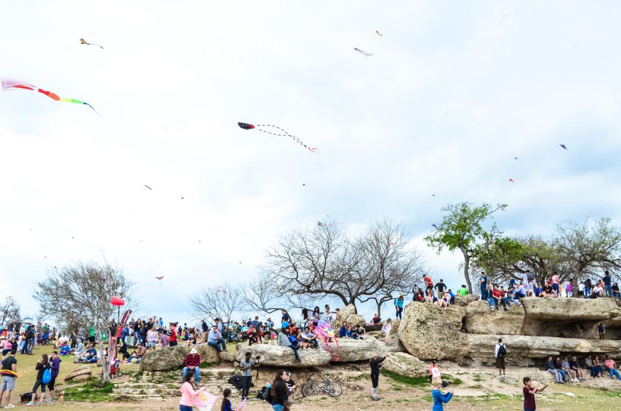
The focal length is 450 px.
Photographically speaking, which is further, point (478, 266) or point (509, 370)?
point (478, 266)

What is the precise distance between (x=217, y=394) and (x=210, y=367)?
10.1 ft

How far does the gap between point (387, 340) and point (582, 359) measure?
1165 centimetres

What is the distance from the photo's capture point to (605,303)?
87.6 feet

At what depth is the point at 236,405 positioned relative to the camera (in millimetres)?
16594

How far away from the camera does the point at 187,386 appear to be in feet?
32.5

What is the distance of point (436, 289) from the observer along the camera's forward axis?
97.0 feet

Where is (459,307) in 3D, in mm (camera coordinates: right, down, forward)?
(8634, 5870, 25781)

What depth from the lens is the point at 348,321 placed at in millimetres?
29516

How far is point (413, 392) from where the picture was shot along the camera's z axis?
19.1 meters

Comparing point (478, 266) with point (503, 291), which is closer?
point (503, 291)

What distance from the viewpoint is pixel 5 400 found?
15.3 metres

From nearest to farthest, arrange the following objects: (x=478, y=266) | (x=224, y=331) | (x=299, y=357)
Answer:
(x=299, y=357)
(x=224, y=331)
(x=478, y=266)

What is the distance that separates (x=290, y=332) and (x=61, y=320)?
17.1 m

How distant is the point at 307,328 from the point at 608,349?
18.0 metres

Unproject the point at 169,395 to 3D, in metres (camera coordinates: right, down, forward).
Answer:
(-5.59, 7.54, 17.73)

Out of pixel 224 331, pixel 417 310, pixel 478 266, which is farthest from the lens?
pixel 478 266

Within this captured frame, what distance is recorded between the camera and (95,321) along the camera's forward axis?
19.8 m

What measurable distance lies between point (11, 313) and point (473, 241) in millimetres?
50157

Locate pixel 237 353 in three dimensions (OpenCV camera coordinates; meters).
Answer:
(-3.43, 6.97, 20.98)

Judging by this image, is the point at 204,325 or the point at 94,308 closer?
the point at 94,308

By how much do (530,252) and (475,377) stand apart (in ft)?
70.9

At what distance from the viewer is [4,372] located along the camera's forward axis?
14586 millimetres
